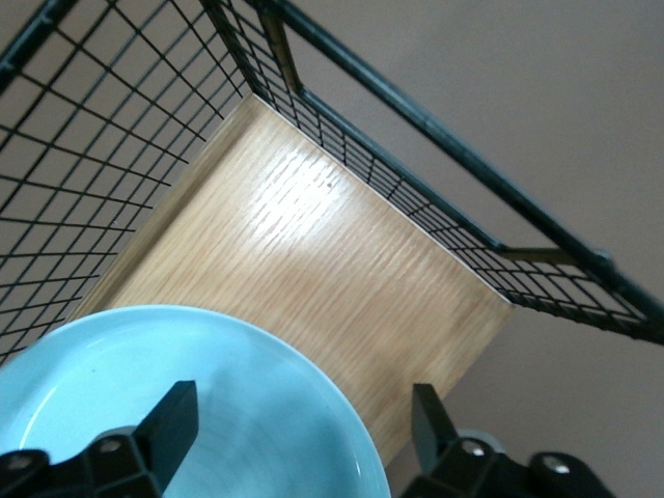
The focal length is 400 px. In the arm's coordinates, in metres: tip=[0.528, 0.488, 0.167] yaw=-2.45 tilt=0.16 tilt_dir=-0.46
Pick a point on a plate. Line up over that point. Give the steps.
Plate: pixel (104, 385)
Where the gripper would land: (309, 394)
Gap right in the picture ≈ -0.090 m
Gap up in the picture ≈ 0.002 m
Picture right, in the arm's axes = (cos(yaw), sin(yaw)) = (cos(-2.45), sin(-2.45)) = (-0.770, -0.638)
Picture up, in the arm's axes = (-sin(yaw), cos(yaw)) = (0.638, -0.770)
Move = gap right × picture right + gap up × picture up = -0.090 × (-0.770, -0.638) + 0.002 × (0.638, -0.770) = (0.071, 0.056) m
New position = tip + move = (0.528, 0.488) + (0.071, 0.056) = (0.599, 0.544) m
Distance to move = √(0.071² + 0.056²) = 0.090 m
Lined up before the move (within 0.02 m)? 0.090 ≥ 0.02, so no
